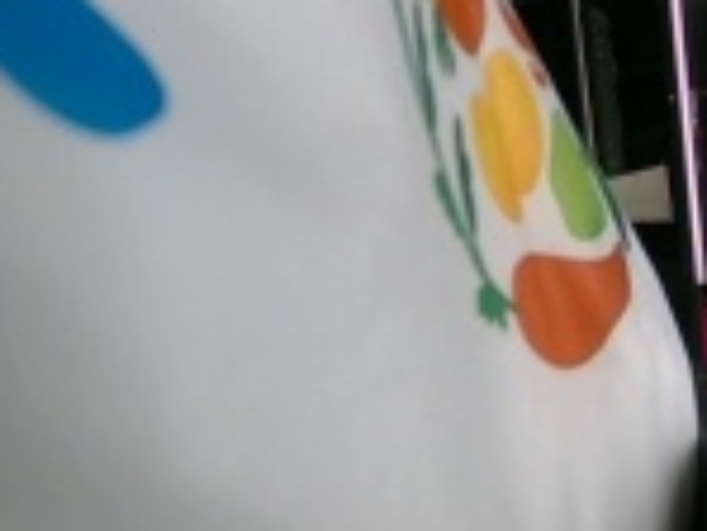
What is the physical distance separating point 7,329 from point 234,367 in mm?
13

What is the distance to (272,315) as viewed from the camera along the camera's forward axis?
0.062m

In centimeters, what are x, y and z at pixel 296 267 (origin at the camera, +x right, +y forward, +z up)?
(-0.3, 6.4, 0.0)

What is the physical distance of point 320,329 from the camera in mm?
64

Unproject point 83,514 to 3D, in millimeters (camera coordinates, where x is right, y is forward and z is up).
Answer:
(-14, 53, -13)

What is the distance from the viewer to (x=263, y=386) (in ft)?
0.198

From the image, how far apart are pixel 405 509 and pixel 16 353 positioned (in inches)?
1.13

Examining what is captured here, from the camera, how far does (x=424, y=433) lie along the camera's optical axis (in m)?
0.069

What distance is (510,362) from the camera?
76 millimetres

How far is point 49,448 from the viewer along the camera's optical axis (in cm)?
5.2

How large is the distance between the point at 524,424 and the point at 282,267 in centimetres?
2.4

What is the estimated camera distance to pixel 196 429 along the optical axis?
2.24 inches

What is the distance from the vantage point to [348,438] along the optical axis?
6.5 centimetres

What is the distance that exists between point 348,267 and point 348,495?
1.5cm

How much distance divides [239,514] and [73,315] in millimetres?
15

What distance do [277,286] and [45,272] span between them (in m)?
0.015

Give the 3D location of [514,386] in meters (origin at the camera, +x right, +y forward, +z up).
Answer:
(0.012, 0.076, -0.009)

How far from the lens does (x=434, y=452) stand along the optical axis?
0.070 m
